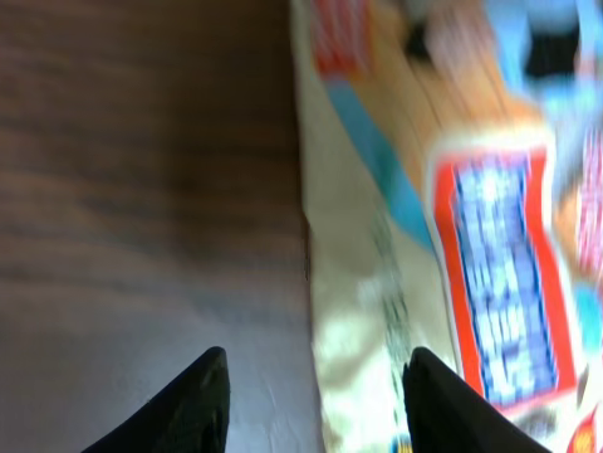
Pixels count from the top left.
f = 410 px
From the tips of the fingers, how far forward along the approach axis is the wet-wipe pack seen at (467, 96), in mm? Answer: 51 mm
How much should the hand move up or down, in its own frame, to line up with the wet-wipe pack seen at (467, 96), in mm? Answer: up 54 mm
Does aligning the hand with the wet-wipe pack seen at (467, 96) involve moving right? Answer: yes
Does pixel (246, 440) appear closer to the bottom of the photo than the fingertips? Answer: yes
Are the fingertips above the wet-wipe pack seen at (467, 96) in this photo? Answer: no
